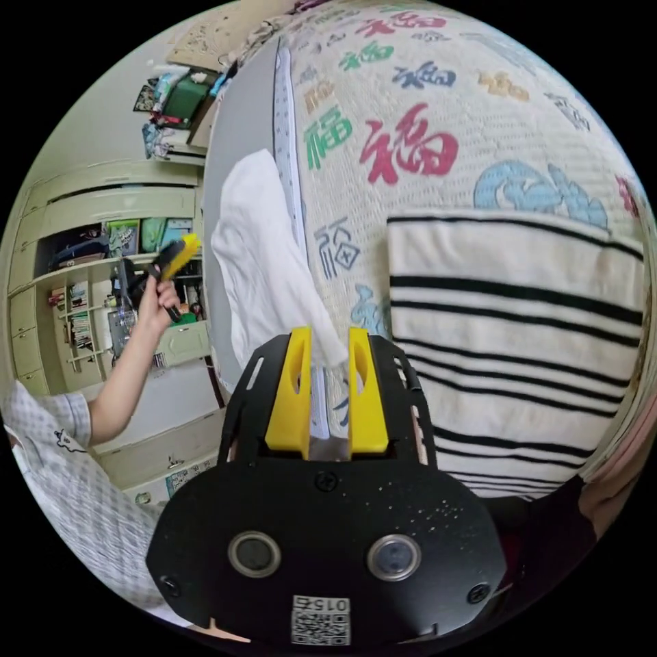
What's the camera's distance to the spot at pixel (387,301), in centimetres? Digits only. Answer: 19.6
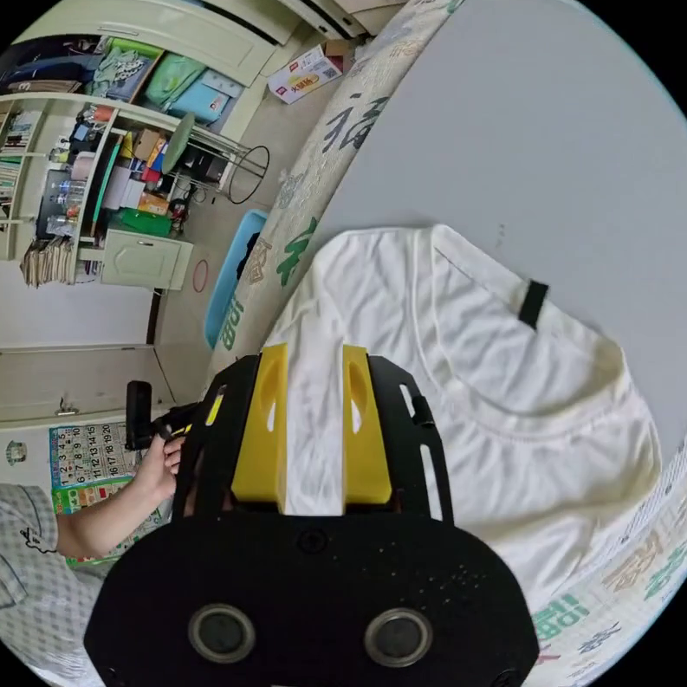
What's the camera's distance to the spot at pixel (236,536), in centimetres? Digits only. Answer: 4.0
